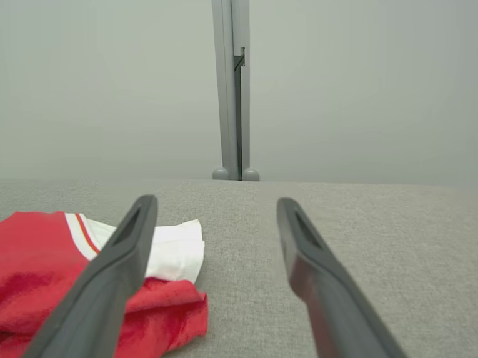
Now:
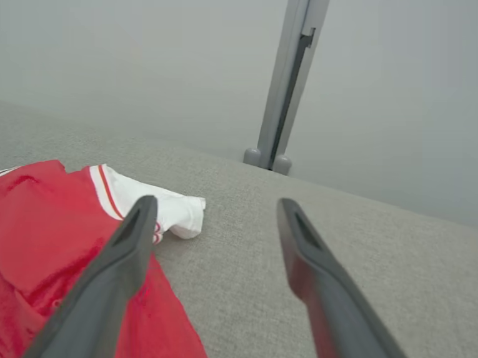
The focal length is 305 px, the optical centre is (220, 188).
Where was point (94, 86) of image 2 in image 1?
[56, 148]
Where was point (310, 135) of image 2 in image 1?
[267, 144]
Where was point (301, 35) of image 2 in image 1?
[233, 56]
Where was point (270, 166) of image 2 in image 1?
[240, 183]
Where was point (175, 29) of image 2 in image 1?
[119, 78]
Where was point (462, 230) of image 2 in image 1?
[420, 188]
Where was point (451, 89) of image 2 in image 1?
[378, 70]
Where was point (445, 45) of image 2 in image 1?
[361, 35]
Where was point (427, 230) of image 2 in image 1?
[386, 194]
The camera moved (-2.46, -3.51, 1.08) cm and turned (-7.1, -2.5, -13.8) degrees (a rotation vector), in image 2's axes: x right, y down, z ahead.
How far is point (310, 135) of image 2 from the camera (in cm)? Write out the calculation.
Match in image 1: (267, 144)
Lens distortion: small
Corrected for the turn = (267, 144) rotated by (7.1, 2.5, 13.8) degrees = (296, 119)
Parallax in y = 119 - 135 = -16 px
Pixels from centre = 119 - 188 = -69 px
Depth = (focal length * move down - pixels from centre * move ahead) / parallax = (305 * (-3.51) - (-69) * 1.08) / (-16) = (-1070.55 - (-74.52)) / (-16) = -996.03 / (-16) = 62.3 cm
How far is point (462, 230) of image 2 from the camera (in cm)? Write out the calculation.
Match in image 1: (420, 188)
Lens distortion: too large to triangulate
Estimated depth: about 35.8 cm
